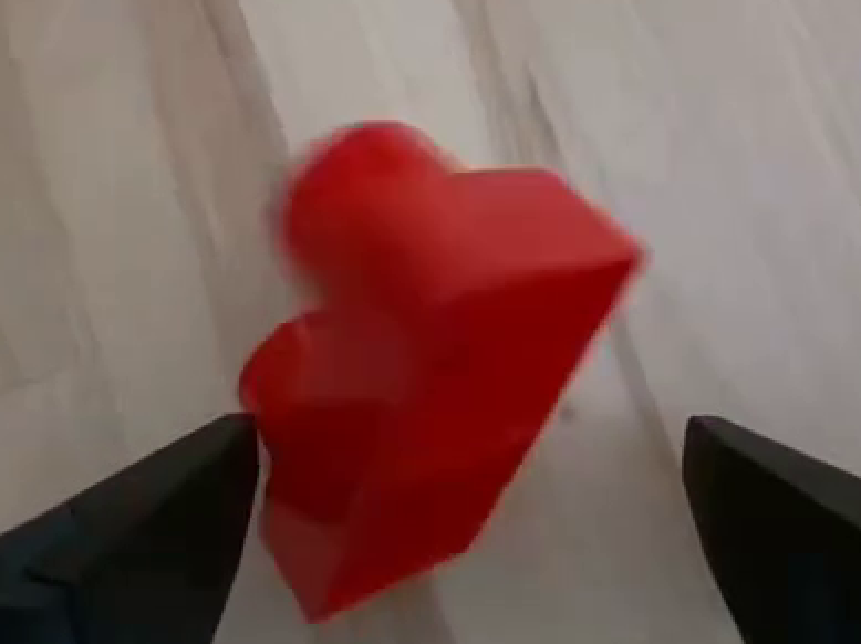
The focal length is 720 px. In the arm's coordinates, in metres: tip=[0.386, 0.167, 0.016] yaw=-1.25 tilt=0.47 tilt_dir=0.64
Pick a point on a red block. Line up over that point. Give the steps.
Red block: pixel (470, 268)
Spot straight below the gripper: (473, 441)
Offset right in the picture ≈ 0.002 m
Offset up in the picture ≈ 0.022 m
Picture right, in the arm's axes = (cos(yaw), sin(yaw)) = (cos(-1.25), sin(-1.25)) = (0.315, -0.949)
Picture up, in the arm's axes = (-sin(yaw), cos(yaw)) = (0.949, 0.315)
Move = offset right · picture right + offset up · picture up = 0.002 · (0.315, -0.949) + 0.022 · (0.949, 0.315) = (0.022, 0.005) m
New position = tip + move = (0.386, 0.167) + (0.022, 0.005) = (0.408, 0.172) m
Length of the move = √(0.022² + 0.005²) = 0.023 m
Lined up already (within 0.02 m)? 0.023 ≥ 0.02, so no
